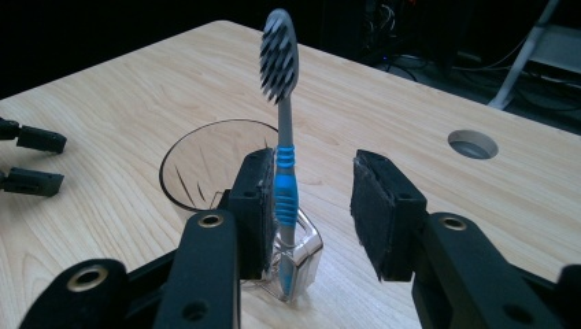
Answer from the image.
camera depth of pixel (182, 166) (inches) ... 8
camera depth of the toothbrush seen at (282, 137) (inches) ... 4
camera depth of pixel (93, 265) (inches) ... 2
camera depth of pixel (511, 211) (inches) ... 10
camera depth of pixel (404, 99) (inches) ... 15
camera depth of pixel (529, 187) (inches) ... 11
